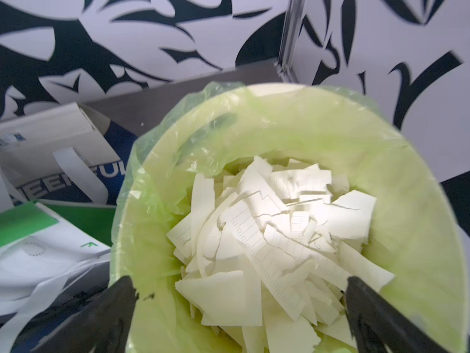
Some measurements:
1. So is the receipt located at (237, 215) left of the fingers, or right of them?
left
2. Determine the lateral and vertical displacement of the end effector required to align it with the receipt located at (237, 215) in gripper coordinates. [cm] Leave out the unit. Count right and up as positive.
-1.2, -6.5
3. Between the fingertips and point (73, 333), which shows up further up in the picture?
the fingertips
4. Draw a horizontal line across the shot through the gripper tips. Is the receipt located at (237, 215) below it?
no
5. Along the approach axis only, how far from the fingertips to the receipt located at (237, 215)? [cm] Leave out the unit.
12.6
